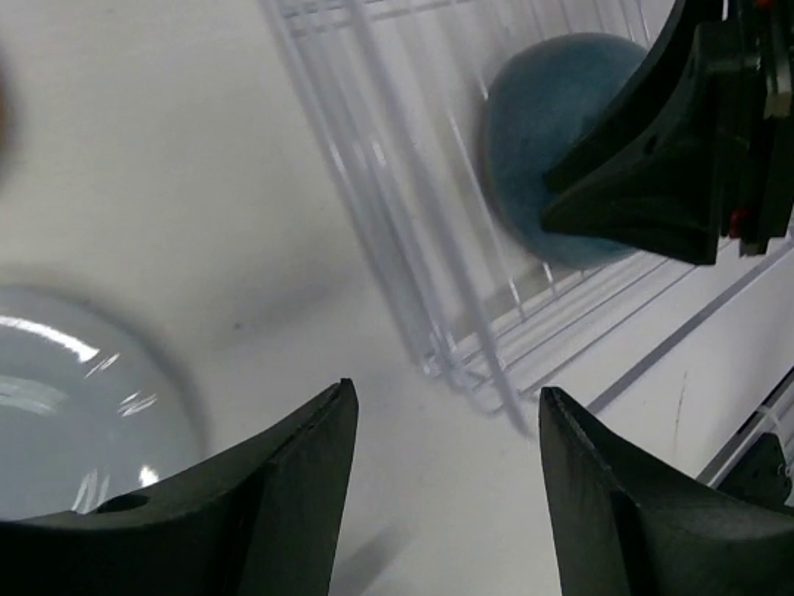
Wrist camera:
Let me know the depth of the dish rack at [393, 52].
Approximately 32.0 cm.
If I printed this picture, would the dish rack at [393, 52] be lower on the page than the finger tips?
No.
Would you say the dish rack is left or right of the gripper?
Easy: left.
